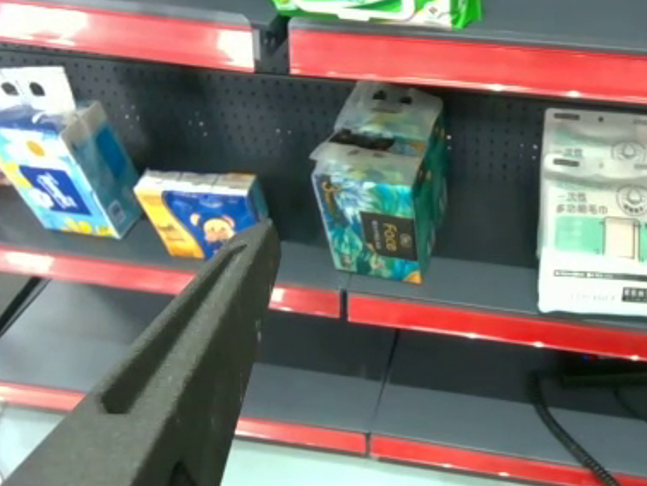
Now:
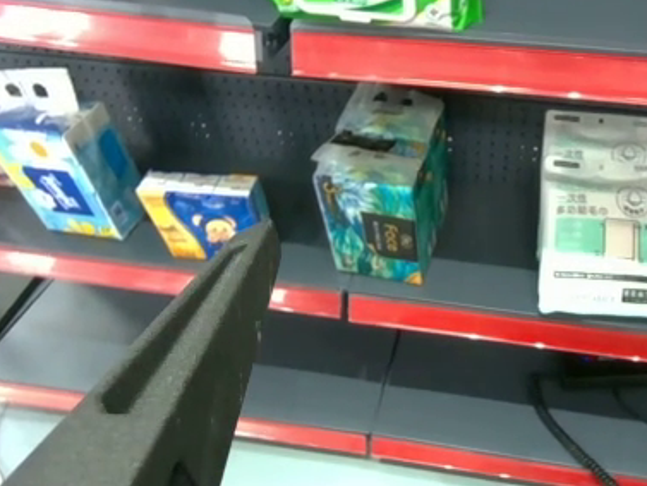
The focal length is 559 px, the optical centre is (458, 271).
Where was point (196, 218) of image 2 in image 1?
[194, 218]
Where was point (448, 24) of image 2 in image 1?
[447, 23]
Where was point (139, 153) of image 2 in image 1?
[137, 152]
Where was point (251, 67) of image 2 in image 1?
[249, 66]
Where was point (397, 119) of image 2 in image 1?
[396, 117]
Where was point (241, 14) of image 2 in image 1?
[238, 12]
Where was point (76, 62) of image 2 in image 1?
[73, 61]
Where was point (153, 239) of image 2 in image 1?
[151, 238]
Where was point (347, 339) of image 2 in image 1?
[346, 338]
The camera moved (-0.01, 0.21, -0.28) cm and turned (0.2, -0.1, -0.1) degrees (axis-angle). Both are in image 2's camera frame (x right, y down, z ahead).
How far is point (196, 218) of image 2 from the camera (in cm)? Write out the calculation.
Match in image 1: (194, 218)
Lens distortion: small
Corrected for the turn = (194, 218) rotated by (-0.2, 0.1, 0.1) degrees = (195, 220)
Disparity in y = 220 - 218 = 2 px, too small to triangulate
Depth ≈ 77.5 cm
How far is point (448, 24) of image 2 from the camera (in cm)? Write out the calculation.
Match in image 1: (447, 23)
Lens distortion: small
Corrected for the turn = (447, 23) rotated by (-0.2, 0.1, 0.1) degrees = (448, 25)
Disparity in y = 25 - 24 = 1 px, too small to triangulate
Depth ≈ 50.4 cm
